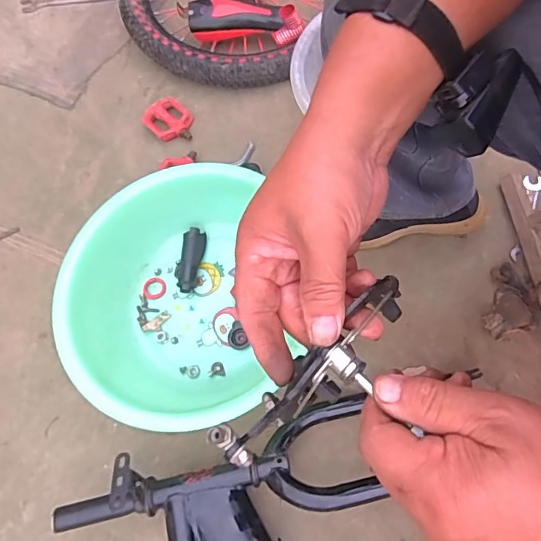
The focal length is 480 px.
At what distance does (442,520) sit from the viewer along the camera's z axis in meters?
0.218

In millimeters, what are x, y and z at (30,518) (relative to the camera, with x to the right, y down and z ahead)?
(-302, 317, 740)

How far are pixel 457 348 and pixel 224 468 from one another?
361mm

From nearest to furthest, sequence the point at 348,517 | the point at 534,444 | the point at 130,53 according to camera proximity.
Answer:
the point at 534,444 < the point at 348,517 < the point at 130,53

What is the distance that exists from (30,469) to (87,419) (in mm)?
90

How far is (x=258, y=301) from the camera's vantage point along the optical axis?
0.910ft

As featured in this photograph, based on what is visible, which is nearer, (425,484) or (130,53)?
(425,484)

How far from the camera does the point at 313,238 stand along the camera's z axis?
24.4 cm

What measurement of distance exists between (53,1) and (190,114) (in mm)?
497

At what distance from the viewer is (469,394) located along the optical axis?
0.750 ft

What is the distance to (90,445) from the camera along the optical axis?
0.755m

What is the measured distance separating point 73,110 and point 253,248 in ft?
2.681

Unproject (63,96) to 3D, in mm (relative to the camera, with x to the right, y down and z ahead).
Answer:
(-391, -346, 974)

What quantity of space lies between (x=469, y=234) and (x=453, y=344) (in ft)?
0.587

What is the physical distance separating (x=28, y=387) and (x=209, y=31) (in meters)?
0.665

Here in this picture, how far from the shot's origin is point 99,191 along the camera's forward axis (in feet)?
2.915

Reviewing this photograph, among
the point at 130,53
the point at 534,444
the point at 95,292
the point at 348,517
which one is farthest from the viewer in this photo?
the point at 130,53

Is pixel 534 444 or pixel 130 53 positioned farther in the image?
pixel 130 53

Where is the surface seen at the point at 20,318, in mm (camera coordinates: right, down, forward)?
(-375, 65, 833)

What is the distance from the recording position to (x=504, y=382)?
67.3 cm

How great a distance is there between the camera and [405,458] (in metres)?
0.227

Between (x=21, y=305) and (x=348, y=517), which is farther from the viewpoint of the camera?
(x=21, y=305)

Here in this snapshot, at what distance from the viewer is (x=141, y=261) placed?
809 mm
